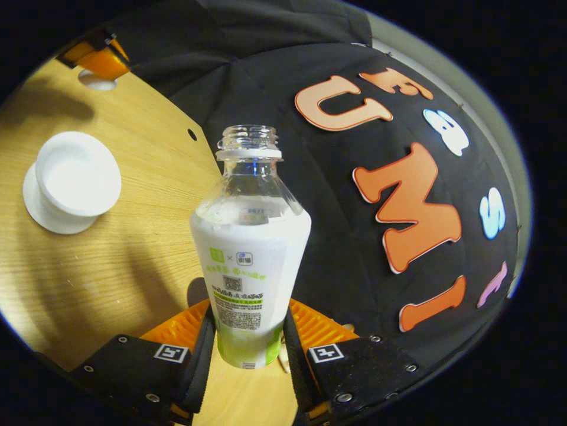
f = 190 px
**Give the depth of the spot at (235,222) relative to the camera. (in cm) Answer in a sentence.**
The camera sees the spot at (235,222) at a depth of 6.7 centimeters.

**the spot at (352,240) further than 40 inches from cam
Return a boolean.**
False

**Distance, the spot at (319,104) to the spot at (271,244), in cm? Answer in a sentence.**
As the crow flies, the spot at (319,104) to the spot at (271,244) is 65.2 centimeters.

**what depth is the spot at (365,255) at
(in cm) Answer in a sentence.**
Seen from the camera, the spot at (365,255) lies at a depth of 48.0 centimeters.

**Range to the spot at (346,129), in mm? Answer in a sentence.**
The spot at (346,129) has a depth from the camera of 516 millimeters.

